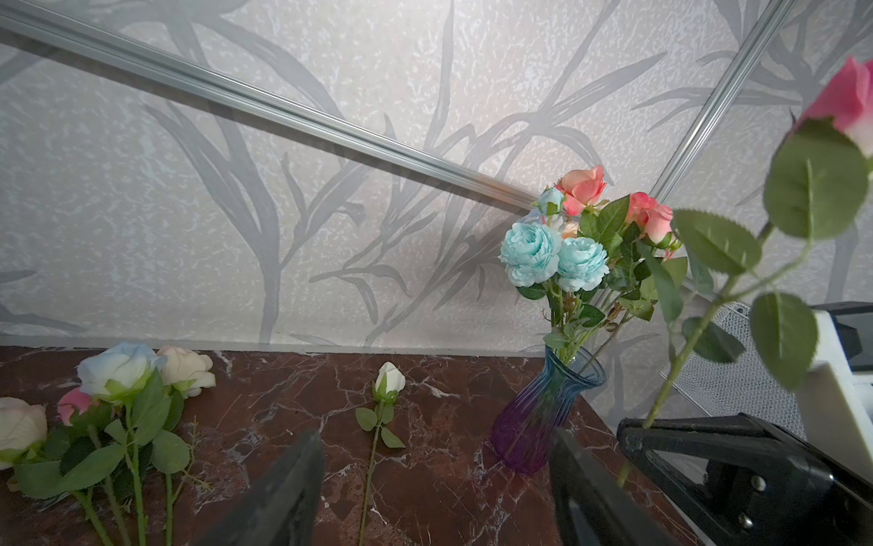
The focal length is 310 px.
the bouquet at (x=557, y=255) left-right relation to gripper	Right.
